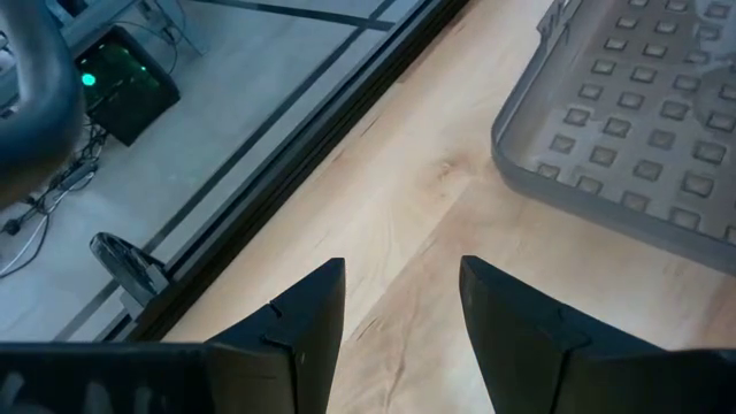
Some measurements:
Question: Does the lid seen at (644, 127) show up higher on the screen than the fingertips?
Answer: Yes.

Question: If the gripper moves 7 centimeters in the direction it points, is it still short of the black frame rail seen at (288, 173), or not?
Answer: Yes

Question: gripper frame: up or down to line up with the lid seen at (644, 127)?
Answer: Move the gripper up.

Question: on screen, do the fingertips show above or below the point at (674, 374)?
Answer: In the 2D image, the fingertips are above the point at (674, 374).

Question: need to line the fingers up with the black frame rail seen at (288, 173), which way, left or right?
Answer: Hmm, left.

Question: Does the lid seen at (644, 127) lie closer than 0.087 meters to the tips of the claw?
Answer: No

